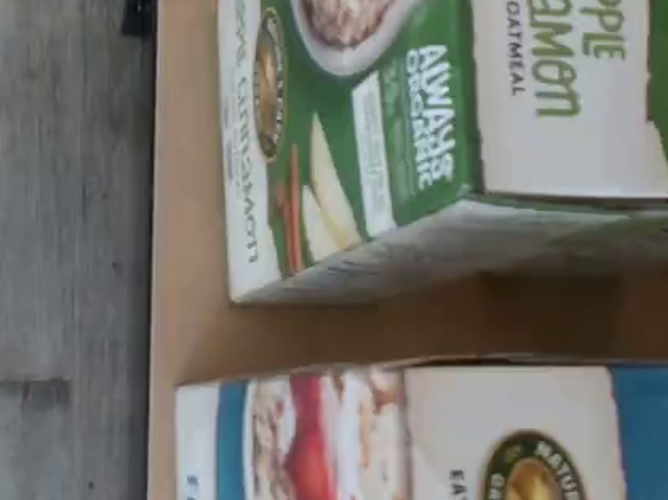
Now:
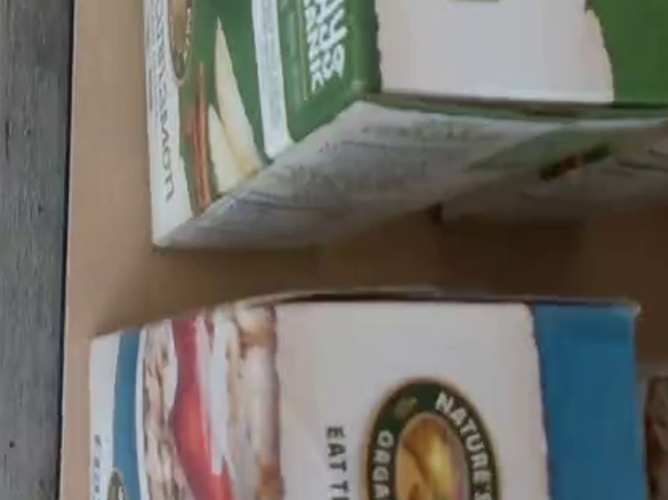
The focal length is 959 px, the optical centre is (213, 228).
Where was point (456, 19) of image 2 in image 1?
[542, 132]
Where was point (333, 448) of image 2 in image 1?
[455, 488]
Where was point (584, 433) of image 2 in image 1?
[658, 475]
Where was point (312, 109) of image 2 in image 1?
[419, 202]
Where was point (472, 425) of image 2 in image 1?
[566, 468]
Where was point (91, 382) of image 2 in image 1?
[179, 428]
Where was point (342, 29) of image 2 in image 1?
[451, 141]
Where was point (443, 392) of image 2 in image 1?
[542, 441]
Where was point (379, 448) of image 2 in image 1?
[492, 487]
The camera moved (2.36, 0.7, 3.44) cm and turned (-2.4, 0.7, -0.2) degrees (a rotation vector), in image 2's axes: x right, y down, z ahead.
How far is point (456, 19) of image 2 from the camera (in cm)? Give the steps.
Match in image 1: (542, 132)
Lens distortion: small
Without the rotation = (542, 132) rotated by (2.4, -0.7, 0.2) degrees = (531, 93)
Parallax in x = 531 - 456 = 75 px
Pixels from centre = 531 - 213 = 318 px
Depth = (focal length × move right - pixels from centre × move ahead) / parallax = (959 × 2.36 - 318 × 3.44) / 75 = (2263.24 - 1093.92) / 75 = 1169.32 / 75 = 15.6 cm
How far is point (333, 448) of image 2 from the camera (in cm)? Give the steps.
Match in image 1: (455, 488)
Lens distortion: small
Without the rotation = (455, 488) rotated by (2.4, -0.7, 0.2) degrees = (439, 445)
Parallax in x = 439 - 333 = 106 px
Pixels from centre = 439 - 213 = 226 px
Depth = (focal length × move right - pixels from centre × move ahead) / parallax = (959 × 2.36 - 226 × 3.44) / 106 = (2263.24 - 777.44) / 106 = 1485.8 / 106 = 14.0 cm
